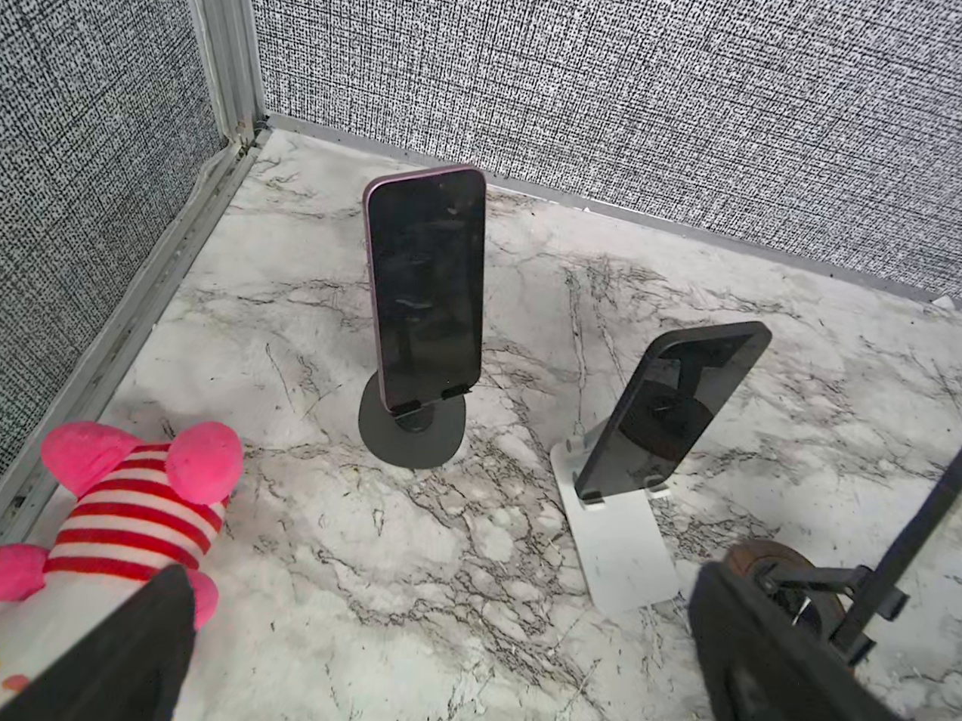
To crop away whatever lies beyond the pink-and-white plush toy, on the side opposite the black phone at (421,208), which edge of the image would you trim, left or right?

left

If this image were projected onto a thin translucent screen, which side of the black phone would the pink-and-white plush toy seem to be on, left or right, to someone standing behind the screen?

right

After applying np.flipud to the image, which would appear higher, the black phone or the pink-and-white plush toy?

the pink-and-white plush toy

